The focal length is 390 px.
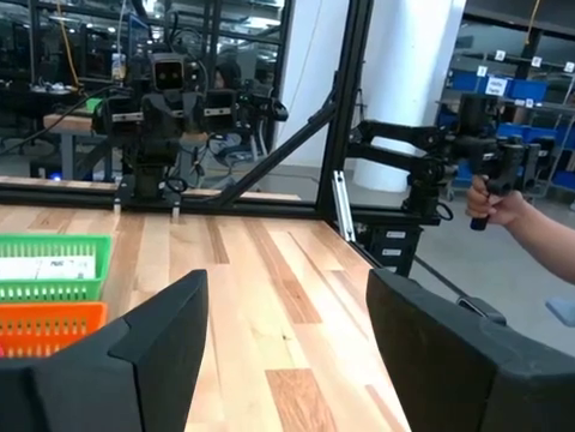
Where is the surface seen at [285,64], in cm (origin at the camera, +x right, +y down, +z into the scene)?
(-2.4, -148.5, 382.8)

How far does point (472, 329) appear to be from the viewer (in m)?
0.073

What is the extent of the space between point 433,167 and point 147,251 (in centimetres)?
61.9

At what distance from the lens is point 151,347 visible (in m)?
0.062

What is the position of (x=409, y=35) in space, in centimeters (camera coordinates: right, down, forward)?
(110.4, -164.9, 365.0)

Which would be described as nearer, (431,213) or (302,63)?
(431,213)

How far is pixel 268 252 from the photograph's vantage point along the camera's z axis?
634 mm

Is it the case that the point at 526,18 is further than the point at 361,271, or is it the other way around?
the point at 526,18

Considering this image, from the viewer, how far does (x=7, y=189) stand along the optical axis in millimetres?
685

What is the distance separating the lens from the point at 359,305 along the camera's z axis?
51.4 cm

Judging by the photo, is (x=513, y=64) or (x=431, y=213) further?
(x=513, y=64)

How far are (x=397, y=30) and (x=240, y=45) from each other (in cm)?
148.4

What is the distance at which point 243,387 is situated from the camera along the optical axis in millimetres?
338

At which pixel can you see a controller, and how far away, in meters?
(500, 183), 0.634 meters

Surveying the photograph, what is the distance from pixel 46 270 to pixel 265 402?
0.878 ft

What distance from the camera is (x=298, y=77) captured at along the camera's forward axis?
12.710ft

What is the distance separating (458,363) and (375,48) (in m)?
4.189

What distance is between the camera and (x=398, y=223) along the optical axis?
0.890 metres
